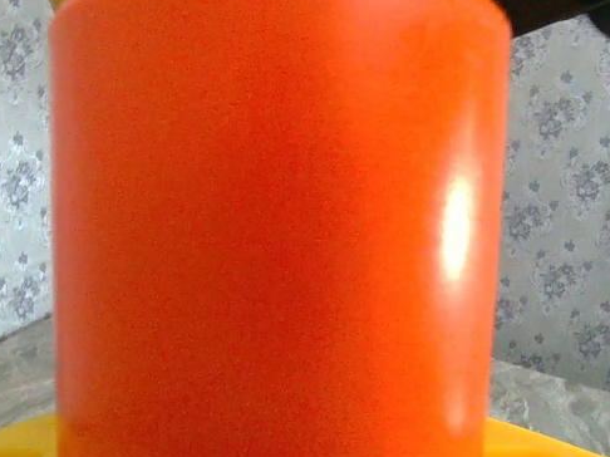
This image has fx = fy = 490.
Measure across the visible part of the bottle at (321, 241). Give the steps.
True size ≈ 4.7 cm
Opposite edges: (53, 241), (498, 241)
Apparent size = 498 - 53 = 445 px
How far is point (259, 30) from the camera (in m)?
0.042
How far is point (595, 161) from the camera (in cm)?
57.3
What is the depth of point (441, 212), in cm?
4.6
